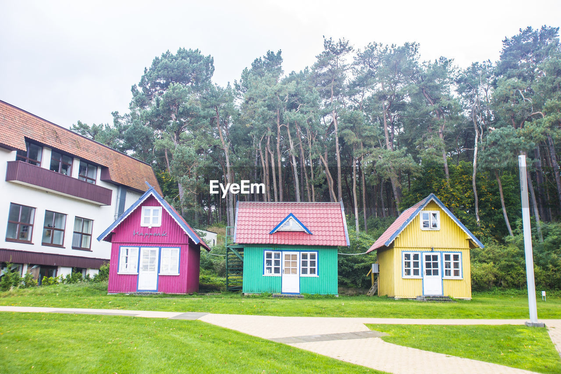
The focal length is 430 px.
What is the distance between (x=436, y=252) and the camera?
77.3ft

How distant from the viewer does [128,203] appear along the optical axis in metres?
35.1

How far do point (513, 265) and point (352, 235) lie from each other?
423 inches

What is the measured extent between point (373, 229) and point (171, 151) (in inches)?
889

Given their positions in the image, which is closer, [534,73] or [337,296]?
[337,296]

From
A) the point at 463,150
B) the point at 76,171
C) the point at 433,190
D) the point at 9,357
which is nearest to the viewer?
the point at 9,357

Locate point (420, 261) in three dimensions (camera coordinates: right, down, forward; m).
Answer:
(7.59, 4.05, 23.50)

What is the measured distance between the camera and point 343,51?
4625 centimetres

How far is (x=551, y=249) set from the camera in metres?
30.5

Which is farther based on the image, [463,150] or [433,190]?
[463,150]

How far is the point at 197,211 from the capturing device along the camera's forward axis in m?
47.4

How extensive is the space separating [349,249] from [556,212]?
24390mm

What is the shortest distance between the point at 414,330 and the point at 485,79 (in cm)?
3855

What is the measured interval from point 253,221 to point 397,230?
815 cm

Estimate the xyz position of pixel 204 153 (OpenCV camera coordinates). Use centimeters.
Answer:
(-866, -382, 4897)

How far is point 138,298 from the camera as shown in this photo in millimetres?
20484

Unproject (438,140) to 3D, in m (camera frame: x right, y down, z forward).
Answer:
(14.41, -4.25, 39.53)

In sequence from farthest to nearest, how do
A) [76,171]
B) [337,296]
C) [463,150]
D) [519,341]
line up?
[463,150] → [76,171] → [337,296] → [519,341]

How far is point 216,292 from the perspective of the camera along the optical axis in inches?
1043

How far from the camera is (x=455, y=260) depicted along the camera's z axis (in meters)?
23.6

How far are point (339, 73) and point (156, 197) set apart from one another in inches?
1148

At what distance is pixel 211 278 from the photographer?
3009cm

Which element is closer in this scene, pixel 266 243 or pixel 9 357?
pixel 9 357
